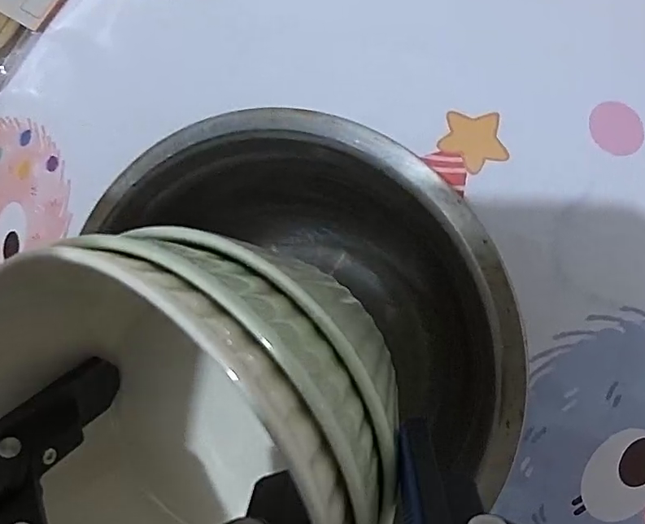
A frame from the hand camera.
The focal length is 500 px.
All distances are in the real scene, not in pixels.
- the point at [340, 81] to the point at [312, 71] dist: 1.5 centimetres
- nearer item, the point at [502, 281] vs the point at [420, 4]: the point at [502, 281]
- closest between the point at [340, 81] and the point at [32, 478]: the point at [32, 478]
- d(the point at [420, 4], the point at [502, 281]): 14.3 centimetres
